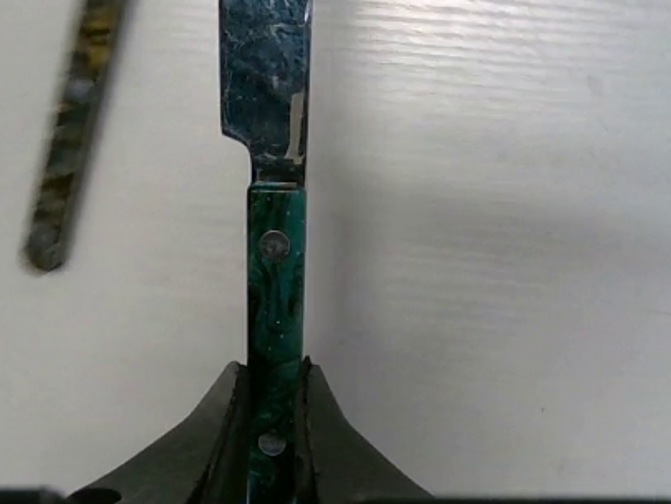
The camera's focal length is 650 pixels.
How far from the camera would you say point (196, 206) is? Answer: About 7.7 inches.
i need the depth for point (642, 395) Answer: About 7.7 inches.
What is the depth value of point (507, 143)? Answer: About 7.3 inches.
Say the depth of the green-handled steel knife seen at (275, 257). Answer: About 5.2 inches.
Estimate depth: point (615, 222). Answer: About 7.3 inches.
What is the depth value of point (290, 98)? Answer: About 4.9 inches.
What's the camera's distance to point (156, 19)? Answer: About 7.4 inches.
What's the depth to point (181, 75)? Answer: About 7.5 inches.
